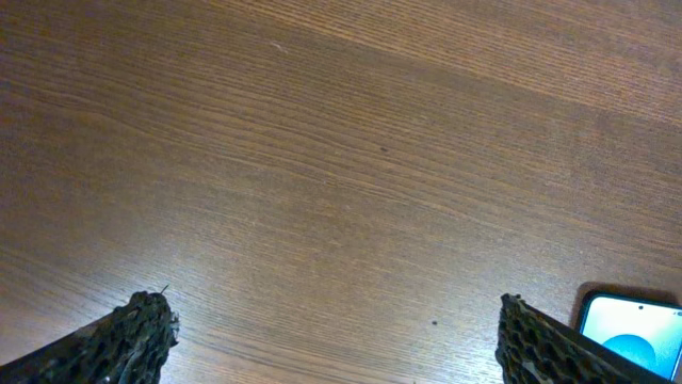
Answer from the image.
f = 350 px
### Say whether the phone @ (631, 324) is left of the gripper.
nope

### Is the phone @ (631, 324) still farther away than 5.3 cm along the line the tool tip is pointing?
yep

